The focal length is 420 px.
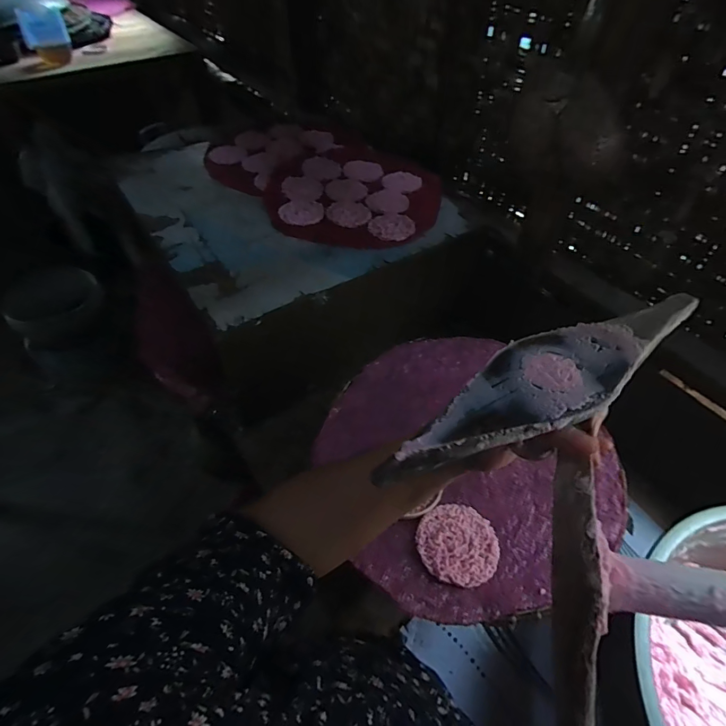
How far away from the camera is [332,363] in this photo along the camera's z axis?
2.302 ft

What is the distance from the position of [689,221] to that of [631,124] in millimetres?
184

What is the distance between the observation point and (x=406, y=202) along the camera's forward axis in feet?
2.581

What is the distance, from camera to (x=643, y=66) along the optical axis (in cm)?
63.2

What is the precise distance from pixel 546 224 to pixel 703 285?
274 millimetres

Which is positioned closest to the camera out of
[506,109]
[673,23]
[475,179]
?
[673,23]

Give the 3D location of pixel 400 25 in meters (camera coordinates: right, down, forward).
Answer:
(0.085, -0.763, 0.945)

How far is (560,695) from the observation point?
0.259 meters

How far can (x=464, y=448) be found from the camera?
0.238 m

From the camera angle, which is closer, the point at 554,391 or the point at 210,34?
the point at 554,391

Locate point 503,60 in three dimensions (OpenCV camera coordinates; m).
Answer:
(0.267, -0.575, 0.794)

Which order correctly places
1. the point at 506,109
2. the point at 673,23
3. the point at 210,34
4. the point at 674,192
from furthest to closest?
the point at 210,34, the point at 506,109, the point at 674,192, the point at 673,23

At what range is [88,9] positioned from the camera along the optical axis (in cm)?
151.5

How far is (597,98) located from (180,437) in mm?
1362

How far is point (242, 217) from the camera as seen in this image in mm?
731

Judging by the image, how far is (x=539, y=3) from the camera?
697 millimetres

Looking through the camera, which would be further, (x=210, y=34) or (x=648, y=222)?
(x=210, y=34)

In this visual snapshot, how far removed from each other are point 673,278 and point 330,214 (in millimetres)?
617

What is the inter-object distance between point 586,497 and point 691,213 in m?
0.648

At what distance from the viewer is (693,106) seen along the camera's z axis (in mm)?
615

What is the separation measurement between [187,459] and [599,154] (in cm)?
139.6

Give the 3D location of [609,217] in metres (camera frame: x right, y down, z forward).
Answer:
(0.461, -0.272, 0.782)
